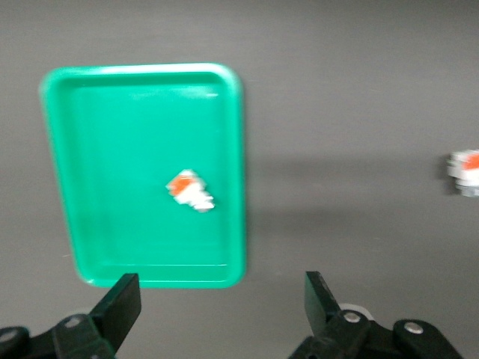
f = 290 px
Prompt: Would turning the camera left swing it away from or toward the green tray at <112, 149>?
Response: toward

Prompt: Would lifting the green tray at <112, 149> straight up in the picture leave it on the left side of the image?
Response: yes

